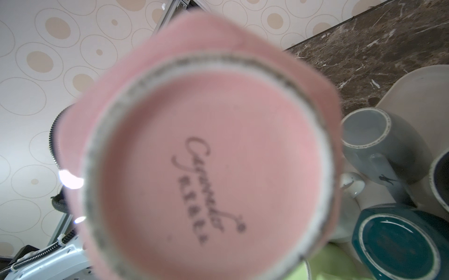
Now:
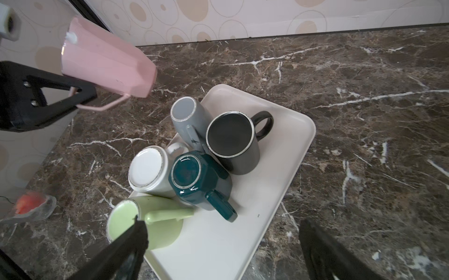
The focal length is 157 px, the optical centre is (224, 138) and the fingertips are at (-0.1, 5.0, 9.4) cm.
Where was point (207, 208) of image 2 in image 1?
out of view
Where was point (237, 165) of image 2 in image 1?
out of view
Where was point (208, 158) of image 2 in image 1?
[438, 226]
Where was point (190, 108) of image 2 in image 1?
[378, 129]
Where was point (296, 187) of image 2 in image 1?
out of view
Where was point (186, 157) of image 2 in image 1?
[388, 218]
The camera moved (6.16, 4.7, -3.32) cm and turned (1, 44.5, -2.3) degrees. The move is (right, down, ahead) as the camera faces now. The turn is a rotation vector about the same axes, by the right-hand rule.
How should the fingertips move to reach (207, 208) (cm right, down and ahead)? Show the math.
Match in image 1: out of view, so can't triangulate
Estimated depth ≈ 27.3 cm
Right of the camera ≈ -2.9 cm
Down from the camera ≈ 11.3 cm
From the fingertips = (right, down, depth) − fingertips = (-2.9, 11.3, 27.3) − (-0.1, 5.0, 9.4) = (-2.8, 6.3, 17.9) cm
Between the fingers? no
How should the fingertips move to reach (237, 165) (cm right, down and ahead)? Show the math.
Match in image 1: out of view, so can't triangulate
Estimated depth ≈ 26.1 cm
Right of the camera ≈ 2.1 cm
Down from the camera ≈ 4.2 cm
From the fingertips = (right, down, depth) − fingertips = (2.1, 4.2, 26.1) − (-0.1, 5.0, 9.4) = (2.2, -0.8, 16.7) cm
Between the fingers? no
